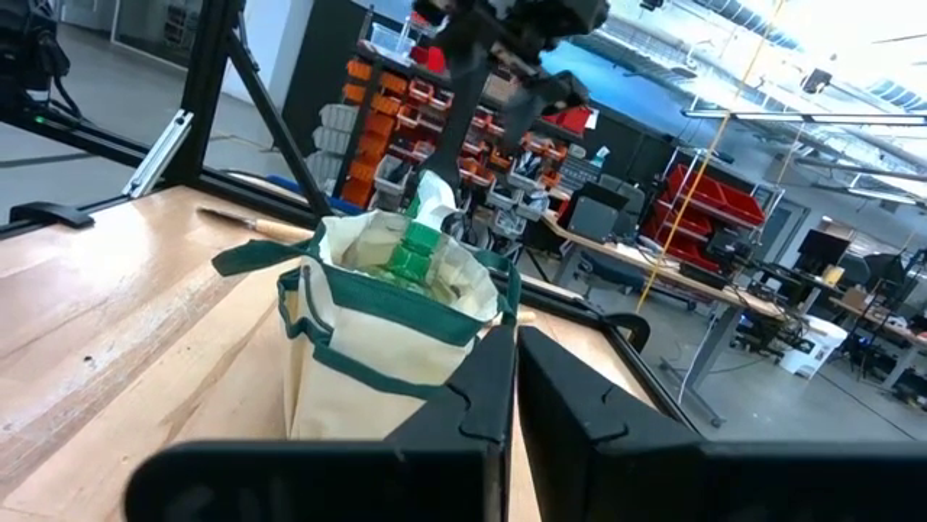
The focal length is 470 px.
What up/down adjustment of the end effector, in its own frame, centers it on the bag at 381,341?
Go 2.7 in down.

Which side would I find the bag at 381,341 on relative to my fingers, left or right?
Confirmed: left.

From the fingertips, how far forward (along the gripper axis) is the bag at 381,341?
4.7 in along the approach axis.

